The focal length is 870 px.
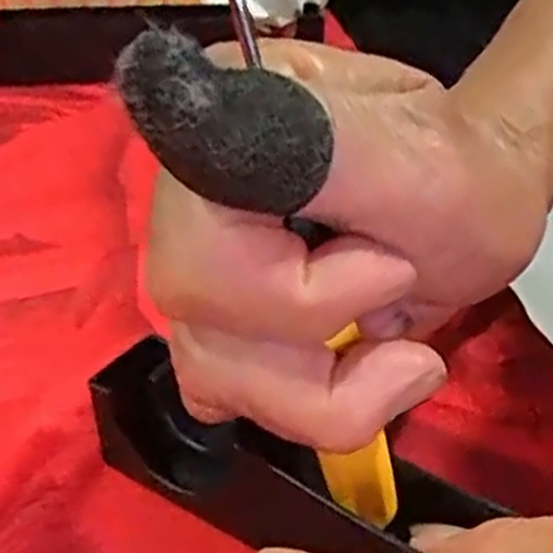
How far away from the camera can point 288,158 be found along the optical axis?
0.444 ft

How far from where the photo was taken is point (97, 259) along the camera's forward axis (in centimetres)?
30.1

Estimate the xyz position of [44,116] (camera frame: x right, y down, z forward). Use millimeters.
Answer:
(-103, -70, 398)

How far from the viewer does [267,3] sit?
484 mm

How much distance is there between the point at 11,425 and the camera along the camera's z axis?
0.233 m

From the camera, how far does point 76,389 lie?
24.7 centimetres

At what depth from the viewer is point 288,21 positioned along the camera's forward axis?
0.490 meters

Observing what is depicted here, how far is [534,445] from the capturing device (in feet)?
0.762

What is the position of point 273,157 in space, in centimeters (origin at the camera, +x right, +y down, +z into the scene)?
(0.0, -1.8, 13.4)

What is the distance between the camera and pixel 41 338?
0.880 ft

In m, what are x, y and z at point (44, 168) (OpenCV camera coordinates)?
(-0.093, -0.043, 0.356)

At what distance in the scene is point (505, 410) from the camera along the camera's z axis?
9.62 inches
